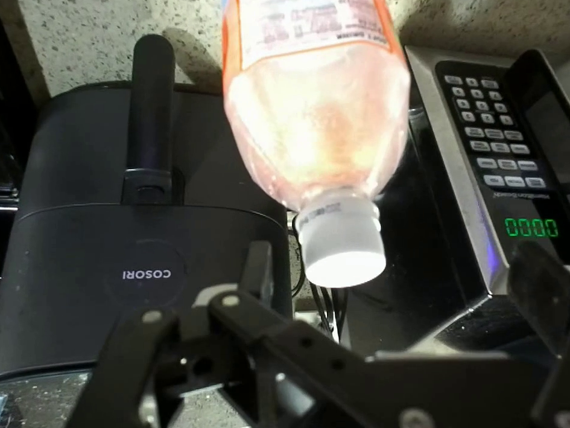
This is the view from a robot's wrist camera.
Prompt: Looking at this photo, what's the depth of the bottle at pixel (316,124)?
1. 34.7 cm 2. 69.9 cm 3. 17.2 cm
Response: 3

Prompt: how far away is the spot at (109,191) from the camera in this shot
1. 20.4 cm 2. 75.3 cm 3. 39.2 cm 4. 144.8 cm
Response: 3

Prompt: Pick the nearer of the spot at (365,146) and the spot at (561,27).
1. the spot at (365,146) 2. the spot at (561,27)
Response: 1

